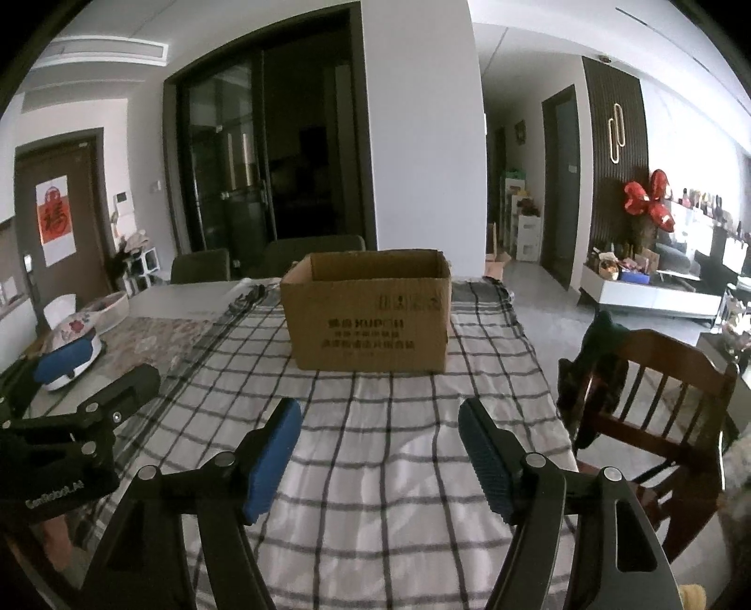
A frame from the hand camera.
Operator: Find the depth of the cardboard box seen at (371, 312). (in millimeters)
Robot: approx. 378 millimeters
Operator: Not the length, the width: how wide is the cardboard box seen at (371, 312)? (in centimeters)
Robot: approx. 22.6 centimeters
